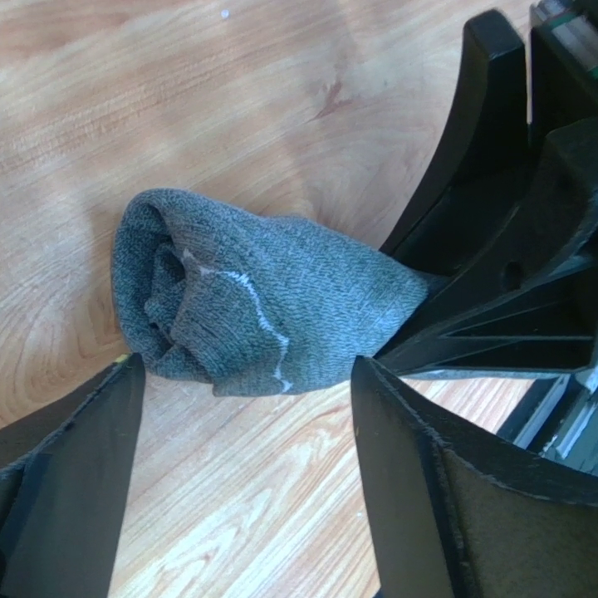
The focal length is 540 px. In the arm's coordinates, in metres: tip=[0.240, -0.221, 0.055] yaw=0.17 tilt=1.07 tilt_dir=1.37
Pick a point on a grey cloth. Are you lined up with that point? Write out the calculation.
Grey cloth: pixel (259, 297)
Going straight down, the gripper lands at: (236, 371)
Error right in the picture ~ 0.004 m
Error up in the picture ~ 0.022 m
Picture right, in the arm's axes = (cos(yaw), sin(yaw)) = (cos(0.17), sin(0.17)) = (0.986, 0.169)
Picture up, in the arm's axes = (-sin(yaw), cos(yaw)) = (-0.169, 0.986)
Move = error right * picture right + error up * picture up = 0.004 * (0.986, 0.169) + 0.022 * (-0.169, 0.986) = (0.000, 0.022) m
Target = tip + move = (0.240, -0.221) + (0.000, 0.022) = (0.240, -0.199) m
Length of the move = sqrt(0.000**2 + 0.022**2) = 0.022 m
Lined up (within 0.02 m)? 0.022 >= 0.02, so no
